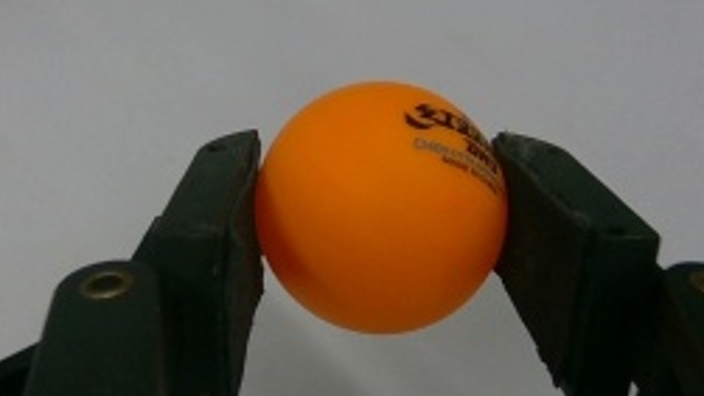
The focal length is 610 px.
Report the depth value at the orange ball. A rough figure will do. Answer: 75 mm
What's the orange ball's width? A rough figure will do. Answer: 34 mm
